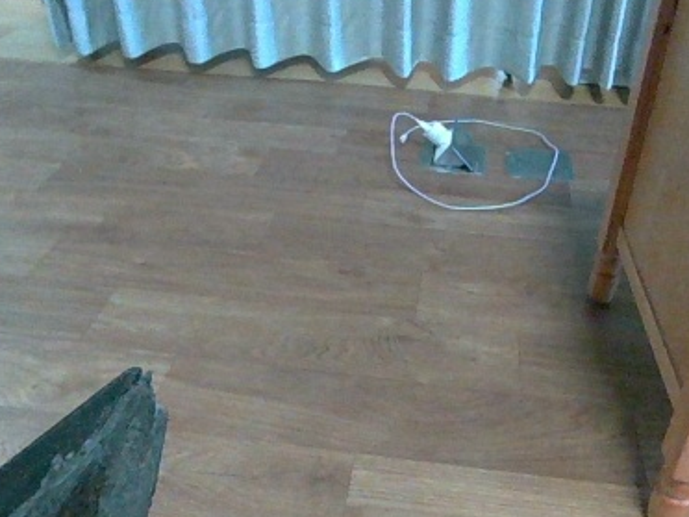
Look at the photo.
<question>Is pixel (x=591, y=369) less than 2100 mm out from the lens? True or false?</question>
<answer>True.</answer>
<question>Pixel (x=121, y=434) to pixel (x=215, y=269), how far? Use millimeters.</question>
<answer>978</answer>
<question>Of the two, pixel (x=312, y=0) and pixel (x=121, y=434), which one is farther back?</question>
<answer>pixel (x=312, y=0)</answer>
<question>Depth estimate for pixel (x=356, y=132), please. Use millimeters.</question>
<answer>1406</answer>
